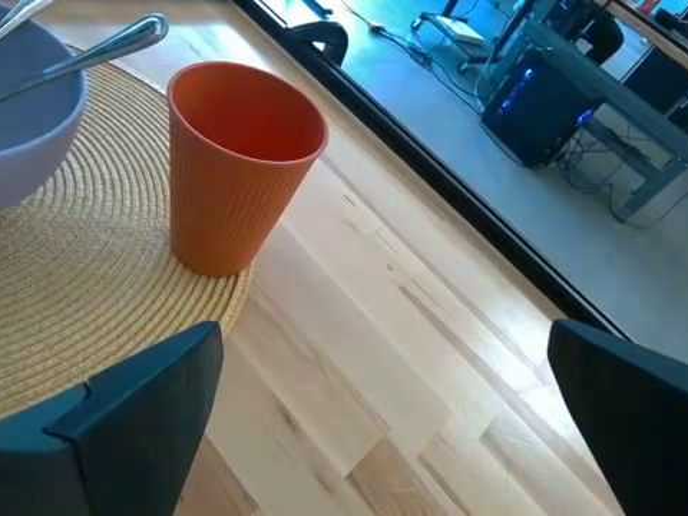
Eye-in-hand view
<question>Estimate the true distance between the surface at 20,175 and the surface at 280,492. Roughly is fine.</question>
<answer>8 inches</answer>
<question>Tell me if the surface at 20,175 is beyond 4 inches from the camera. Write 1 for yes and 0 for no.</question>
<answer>1</answer>
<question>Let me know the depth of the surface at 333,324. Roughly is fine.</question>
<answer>12 inches</answer>
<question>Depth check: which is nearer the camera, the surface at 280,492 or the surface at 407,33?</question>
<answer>The surface at 280,492</answer>
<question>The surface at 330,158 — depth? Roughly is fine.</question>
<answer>17 inches</answer>
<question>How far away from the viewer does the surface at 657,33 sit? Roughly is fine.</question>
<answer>97 inches</answer>
